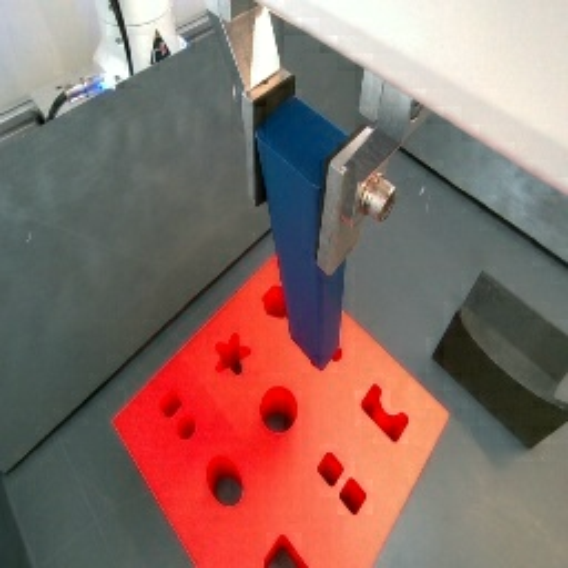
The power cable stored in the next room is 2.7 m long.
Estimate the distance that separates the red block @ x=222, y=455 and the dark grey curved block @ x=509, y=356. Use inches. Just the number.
13.6
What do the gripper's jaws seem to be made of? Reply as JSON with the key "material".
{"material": "metal"}
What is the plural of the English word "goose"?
The plural of "goose" is "geese".
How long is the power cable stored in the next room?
2.7 m
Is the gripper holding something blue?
Yes, the gripper is holding a long blue block.
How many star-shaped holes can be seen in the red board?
There is one star-shaped hole in the red board.
